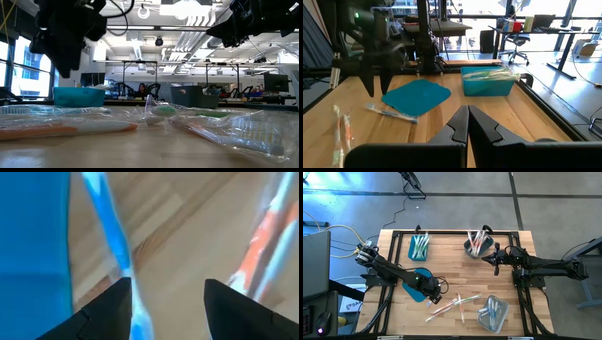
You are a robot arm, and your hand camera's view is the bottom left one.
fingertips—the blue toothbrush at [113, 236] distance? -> 2.7 in
